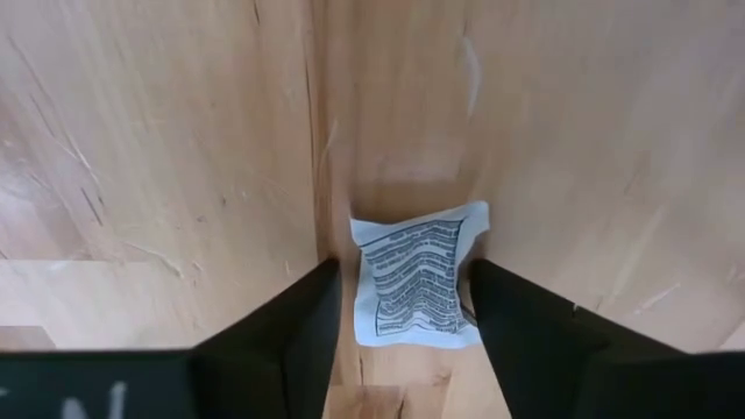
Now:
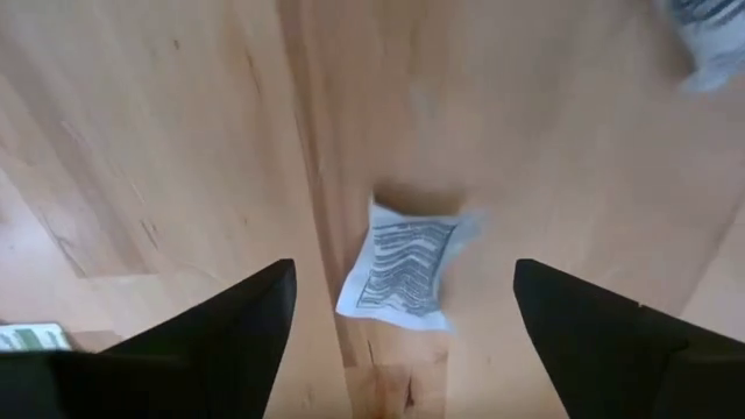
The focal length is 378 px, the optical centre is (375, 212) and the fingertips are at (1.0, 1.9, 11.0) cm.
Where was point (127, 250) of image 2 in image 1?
[62, 228]
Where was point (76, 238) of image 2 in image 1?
out of view
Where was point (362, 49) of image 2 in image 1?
out of view
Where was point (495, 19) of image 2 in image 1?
out of view
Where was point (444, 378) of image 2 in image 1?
[442, 403]
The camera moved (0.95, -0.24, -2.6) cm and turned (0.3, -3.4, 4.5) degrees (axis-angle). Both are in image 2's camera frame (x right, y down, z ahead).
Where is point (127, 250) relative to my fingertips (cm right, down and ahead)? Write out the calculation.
In image 1: (62, 228)
Lens distortion: small
Without the rotation = (62, 228) rotated by (-0.3, 3.4, -4.5) degrees = (100, 252)
Disparity in x = 100 - 127 = -27 px
Pixels from centre = 100 - 375 = -275 px
Depth = (focal length · move right - pixels from centre · move ahead) / disparity = (378 · 0.95 - (-275) · (-2.6)) / (-27) = (359.1 - 715) / (-27) = -355.9 / (-27) = 13.2 cm
Right of the camera = (x - centre x) · depth / focal length = (127 - 375) · 13.2 / 378 = -8.7 cm
Down from the camera = (y - centre y) · depth / focal length = (250 - 212) · 13.2 / 378 = 1.3 cm
Offset = (right, down, depth) - fingertips = (-8.7, 1.3, 13.2) - (1.0, 1.9, 11.0) = (-9.7, -0.6, 2.2) cm
Between the fingers? no
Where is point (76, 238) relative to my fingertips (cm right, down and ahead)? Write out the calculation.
In image 1: out of view, so can't triangulate
Estimated depth ≈ 12.7 cm
Right of the camera ≈ -10.2 cm
Down from the camera ≈ 0.9 cm
Offset = (right, down, depth) - fingertips = (-10.2, 0.9, 12.7) - (1.0, 1.9, 11.0) = (-11.2, -1.0, 1.7) cm
Between the fingers? no
